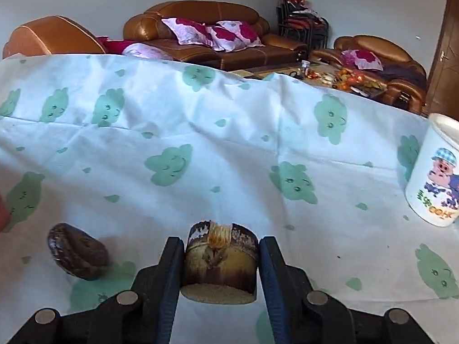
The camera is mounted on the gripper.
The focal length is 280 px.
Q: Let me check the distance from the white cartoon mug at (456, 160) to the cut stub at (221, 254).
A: 24.1 cm
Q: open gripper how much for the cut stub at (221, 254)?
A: Best guess: 2.9 cm.
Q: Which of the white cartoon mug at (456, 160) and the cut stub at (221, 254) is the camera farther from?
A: Looks like the white cartoon mug.
